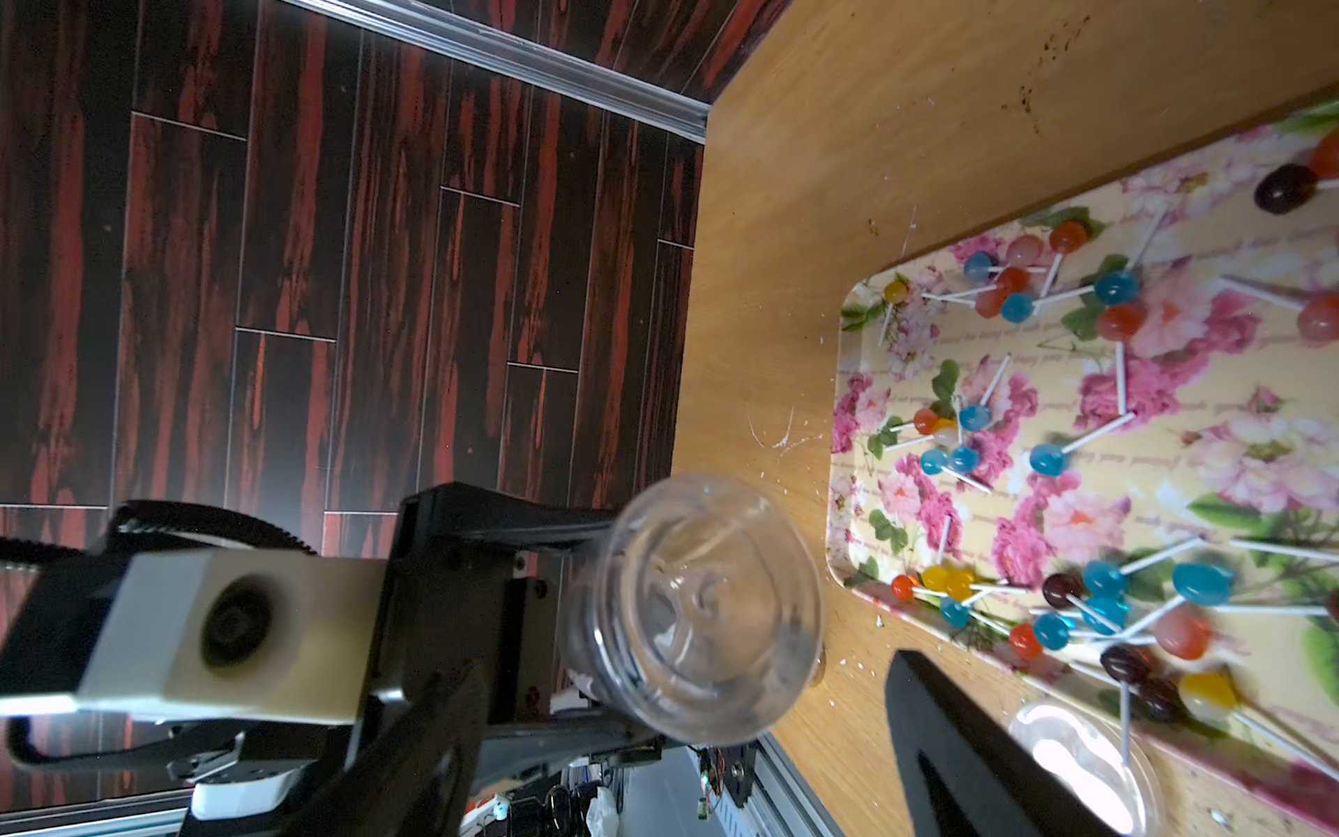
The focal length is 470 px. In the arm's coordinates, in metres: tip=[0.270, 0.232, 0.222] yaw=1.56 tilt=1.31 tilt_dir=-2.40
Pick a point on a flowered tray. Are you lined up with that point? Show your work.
Flowered tray: at (1220, 466)
Going straight down, the gripper lands at: (810, 673)
Gap right in the picture ≈ 0.010 m
Gap up in the picture ≈ 0.057 m
Picture right, in the arm's axes = (cos(yaw), sin(yaw)) = (cos(1.56), sin(1.56)) = (0.011, 1.000)
Picture up, in the arm's axes = (-sin(yaw), cos(yaw)) = (-1.000, 0.011)
Move = gap right · picture right + gap up · picture up = 0.010 · (0.011, 1.000) + 0.057 · (-1.000, 0.011) = (-0.057, 0.011) m
Goal = tip + move = (0.270, 0.232) + (-0.057, 0.011) = (0.213, 0.243) m
Distance to move = √((-0.057)² + 0.011²) = 0.058 m
Lined up (within 0.02 m)? 0.058 ≥ 0.02, so no
